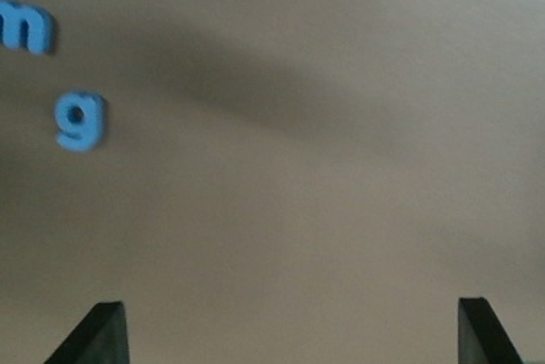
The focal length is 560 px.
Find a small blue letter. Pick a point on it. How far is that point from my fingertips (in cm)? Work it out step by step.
Where the fingertips would meet: pixel (293, 306), depth ≈ 16.4 cm
Small blue letter: pixel (81, 110), depth ≈ 31.9 cm
Forward = object depth − fingertip depth = 31.9 − 16.4 = 15.5 cm
Right of the fingertips ≈ -13.1 cm
Down from the fingertips ≈ -5.5 cm
Total distance = √(forward² + right² + down²) = √(15.5² + (-13.1)² + (-5.5)²) = 21.0 cm
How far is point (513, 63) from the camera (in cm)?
30.0
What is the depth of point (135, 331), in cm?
35.8
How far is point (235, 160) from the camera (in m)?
0.322
